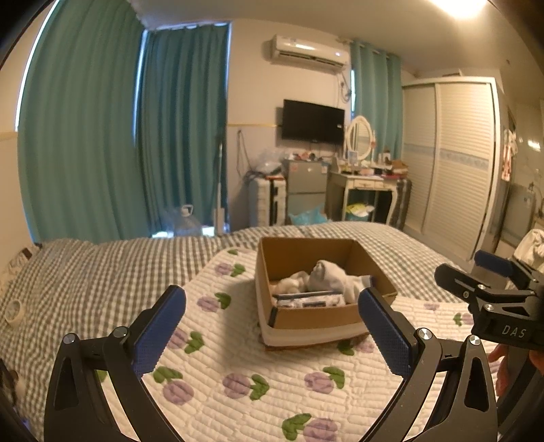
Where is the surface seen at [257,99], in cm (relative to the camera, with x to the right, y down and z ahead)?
(-11.8, -131.0, 184.4)

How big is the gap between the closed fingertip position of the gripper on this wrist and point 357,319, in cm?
23.0

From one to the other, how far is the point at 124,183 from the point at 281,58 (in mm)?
1958

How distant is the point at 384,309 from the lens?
8.2 centimetres

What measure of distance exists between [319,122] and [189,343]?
2.249 meters

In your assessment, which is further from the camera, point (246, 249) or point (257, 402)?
point (246, 249)

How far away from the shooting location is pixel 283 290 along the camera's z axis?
388 millimetres

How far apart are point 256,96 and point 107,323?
2.179 metres

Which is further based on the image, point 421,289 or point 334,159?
point 334,159

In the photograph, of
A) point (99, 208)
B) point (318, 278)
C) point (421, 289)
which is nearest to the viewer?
point (318, 278)

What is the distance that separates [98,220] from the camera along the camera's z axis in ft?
3.283

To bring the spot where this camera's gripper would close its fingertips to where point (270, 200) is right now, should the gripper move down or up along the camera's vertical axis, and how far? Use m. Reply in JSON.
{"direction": "up", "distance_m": 0.275}

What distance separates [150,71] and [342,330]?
2.487 m

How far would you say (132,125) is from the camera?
147.7 cm

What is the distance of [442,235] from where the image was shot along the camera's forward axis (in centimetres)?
180.0

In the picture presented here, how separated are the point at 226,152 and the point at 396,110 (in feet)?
7.381

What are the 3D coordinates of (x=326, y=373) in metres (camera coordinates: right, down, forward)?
(0.090, 0.228, 0.264)

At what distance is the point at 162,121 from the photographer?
1704 millimetres

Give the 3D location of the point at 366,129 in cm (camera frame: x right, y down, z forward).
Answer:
(113.2, -115.5, 208.5)

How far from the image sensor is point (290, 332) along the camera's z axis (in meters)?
0.269

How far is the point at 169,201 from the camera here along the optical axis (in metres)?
2.017

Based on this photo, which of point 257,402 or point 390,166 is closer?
point 257,402

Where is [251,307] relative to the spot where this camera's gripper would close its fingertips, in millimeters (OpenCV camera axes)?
(-34, 116, 251)

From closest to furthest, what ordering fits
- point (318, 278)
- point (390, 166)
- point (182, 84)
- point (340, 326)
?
point (340, 326) → point (318, 278) → point (182, 84) → point (390, 166)

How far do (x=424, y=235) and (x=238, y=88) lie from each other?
269.3cm

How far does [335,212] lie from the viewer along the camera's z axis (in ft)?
7.168

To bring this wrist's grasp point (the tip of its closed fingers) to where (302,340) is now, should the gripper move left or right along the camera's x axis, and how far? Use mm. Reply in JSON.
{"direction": "right", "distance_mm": 50}
